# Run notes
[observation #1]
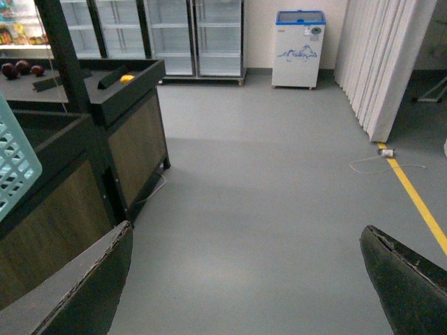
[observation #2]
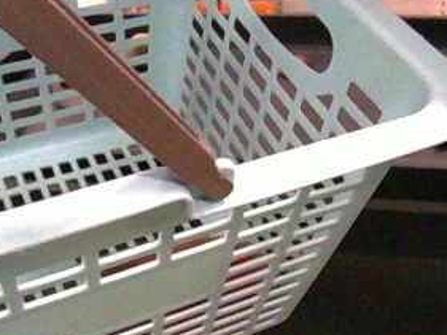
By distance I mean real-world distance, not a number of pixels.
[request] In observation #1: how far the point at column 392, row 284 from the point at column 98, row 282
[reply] 8.6 cm.
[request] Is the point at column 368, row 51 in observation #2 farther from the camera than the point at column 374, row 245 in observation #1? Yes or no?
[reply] Yes.
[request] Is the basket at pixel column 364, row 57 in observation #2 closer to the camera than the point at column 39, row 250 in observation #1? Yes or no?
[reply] Yes.
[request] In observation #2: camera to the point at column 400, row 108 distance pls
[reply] 27.7 cm.
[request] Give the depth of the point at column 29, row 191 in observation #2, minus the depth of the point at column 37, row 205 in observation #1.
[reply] -37.9 cm.
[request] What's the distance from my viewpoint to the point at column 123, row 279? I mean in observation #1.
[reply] 9.2 cm.
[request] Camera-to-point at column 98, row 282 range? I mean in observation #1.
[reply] 7.6 cm.
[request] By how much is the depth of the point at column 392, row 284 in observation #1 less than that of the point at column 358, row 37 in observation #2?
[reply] 21.9 cm.
